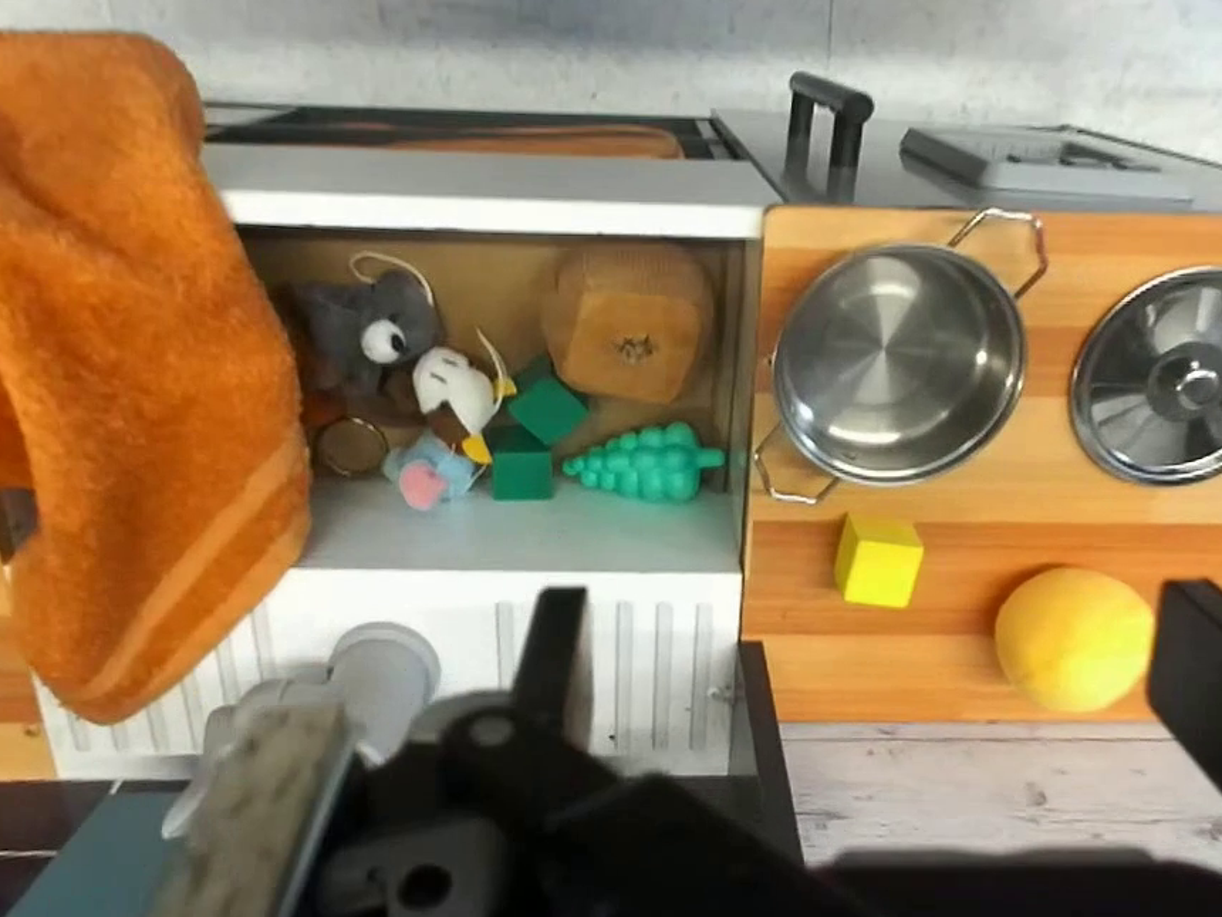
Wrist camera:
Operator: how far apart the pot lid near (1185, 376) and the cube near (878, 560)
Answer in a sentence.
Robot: The actual distance between the pot lid and the cube is close to 14.8 cm.
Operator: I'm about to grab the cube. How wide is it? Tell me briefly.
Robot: Measured across, the cube comes to 3.6 cm.
